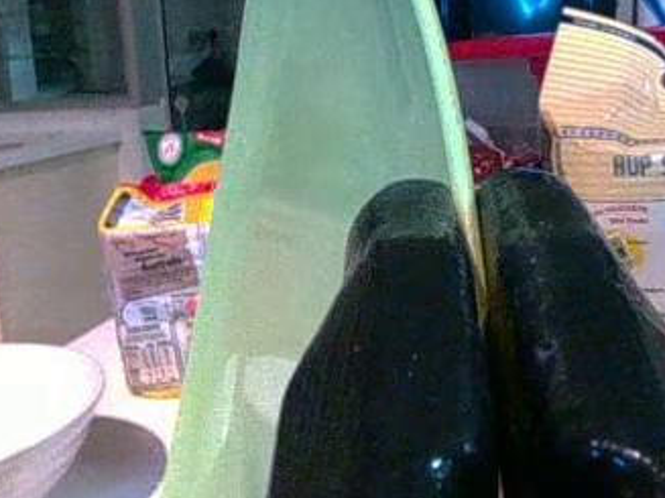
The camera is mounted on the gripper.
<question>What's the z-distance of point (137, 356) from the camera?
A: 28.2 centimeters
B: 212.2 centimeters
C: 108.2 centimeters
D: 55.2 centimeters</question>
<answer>D: 55.2 centimeters</answer>
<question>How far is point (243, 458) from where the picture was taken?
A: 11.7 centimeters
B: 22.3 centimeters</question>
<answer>B: 22.3 centimeters</answer>
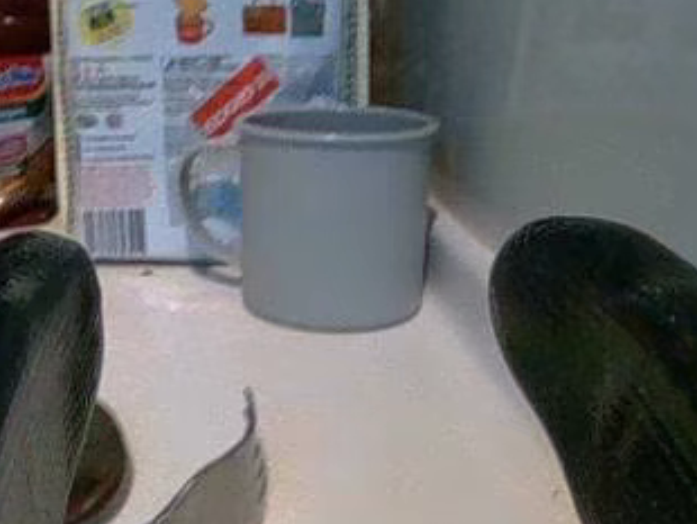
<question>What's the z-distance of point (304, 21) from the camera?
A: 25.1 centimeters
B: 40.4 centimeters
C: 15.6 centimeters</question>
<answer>B: 40.4 centimeters</answer>
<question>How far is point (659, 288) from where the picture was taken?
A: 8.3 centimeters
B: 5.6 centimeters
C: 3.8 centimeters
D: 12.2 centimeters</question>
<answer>A: 8.3 centimeters</answer>
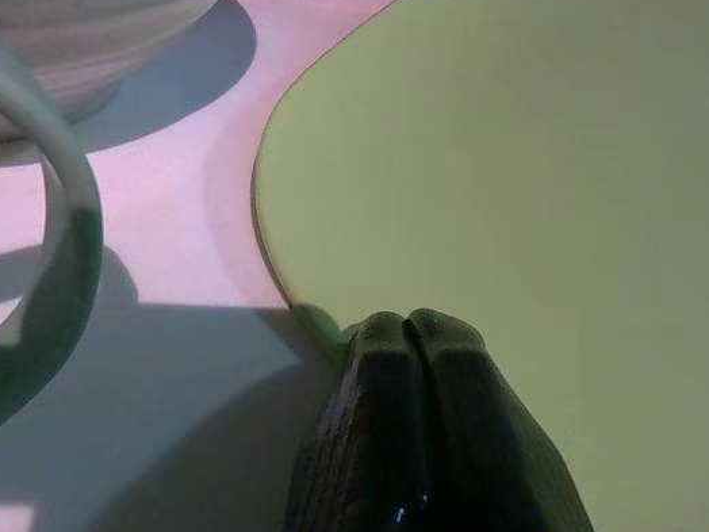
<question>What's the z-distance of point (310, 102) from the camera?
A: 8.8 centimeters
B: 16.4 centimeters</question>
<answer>B: 16.4 centimeters</answer>
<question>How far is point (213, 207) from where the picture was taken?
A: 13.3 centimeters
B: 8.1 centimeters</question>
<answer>A: 13.3 centimeters</answer>
